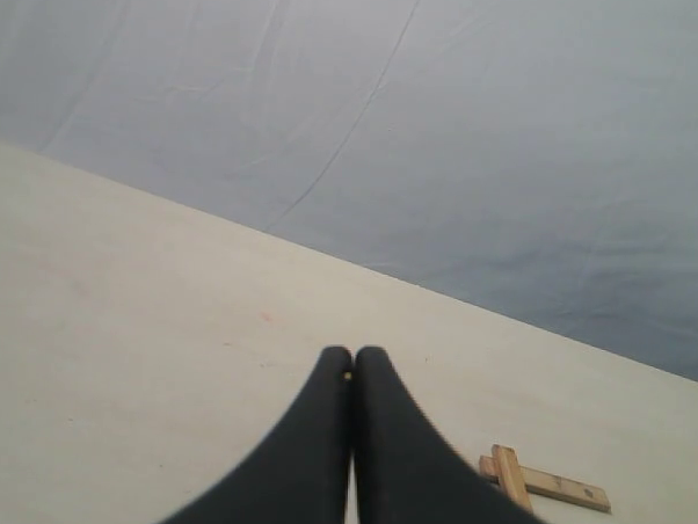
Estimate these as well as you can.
What is the depth value of the surface at column 631, row 371?
[A] 1221 millimeters
[B] 423 millimeters
[C] 719 millimeters
C

In the actual world, the surface at column 524, row 359 is how far from the surface at column 420, row 29?
[A] 427 millimeters
[B] 227 millimeters
A

How far is the surface at column 668, row 126 located from the surface at column 31, row 67?
[A] 833 millimeters
[B] 2794 millimeters
[C] 1526 millimeters
[D] 455 millimeters
A

Does the surface at column 303, row 423 appear deeper in the image than the surface at column 524, row 359?
[A] No
[B] Yes
A

Is the surface at column 31, row 67 at less than 2000 millimeters from the camera?
[A] No
[B] Yes
B

What depth does the camera see the surface at column 668, row 126 at?
[A] 1329 millimeters
[B] 765 millimeters
[C] 2307 millimeters
[D] 4004 millimeters
B

